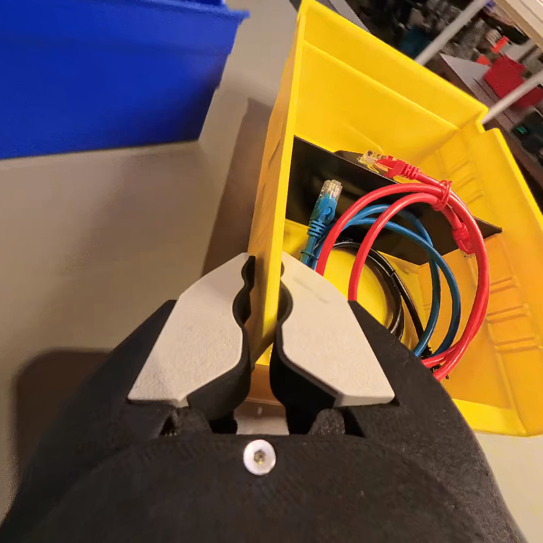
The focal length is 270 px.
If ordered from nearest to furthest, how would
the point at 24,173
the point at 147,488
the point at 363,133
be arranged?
1. the point at 147,488
2. the point at 24,173
3. the point at 363,133

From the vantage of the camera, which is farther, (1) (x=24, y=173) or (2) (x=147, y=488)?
(1) (x=24, y=173)

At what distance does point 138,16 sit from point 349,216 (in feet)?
0.520

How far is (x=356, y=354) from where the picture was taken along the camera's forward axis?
0.075 m

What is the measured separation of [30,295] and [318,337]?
16.5cm

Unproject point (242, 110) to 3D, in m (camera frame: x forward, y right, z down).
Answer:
(0.291, -0.031, -0.177)

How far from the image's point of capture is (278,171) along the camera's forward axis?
0.430 ft

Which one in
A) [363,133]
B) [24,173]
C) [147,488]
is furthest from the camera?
[363,133]

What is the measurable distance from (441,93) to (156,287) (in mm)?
315

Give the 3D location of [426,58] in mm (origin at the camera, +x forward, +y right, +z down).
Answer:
(438, 250, -345)

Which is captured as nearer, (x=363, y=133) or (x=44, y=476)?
(x=44, y=476)

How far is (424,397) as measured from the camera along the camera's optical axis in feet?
0.212

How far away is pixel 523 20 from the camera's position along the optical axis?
1.117 feet

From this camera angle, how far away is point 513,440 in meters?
0.243

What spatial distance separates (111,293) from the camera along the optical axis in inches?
6.47

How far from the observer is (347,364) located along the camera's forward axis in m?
0.072

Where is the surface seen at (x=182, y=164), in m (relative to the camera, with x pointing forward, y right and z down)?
(0.228, -0.077, -0.092)

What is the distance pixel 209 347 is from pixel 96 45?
0.564 feet

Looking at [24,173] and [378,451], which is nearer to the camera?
[378,451]

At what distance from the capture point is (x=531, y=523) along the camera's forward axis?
0.702 ft

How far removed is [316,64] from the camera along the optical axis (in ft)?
0.811

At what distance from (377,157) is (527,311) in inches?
6.18

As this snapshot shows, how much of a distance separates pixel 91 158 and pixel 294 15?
453 mm
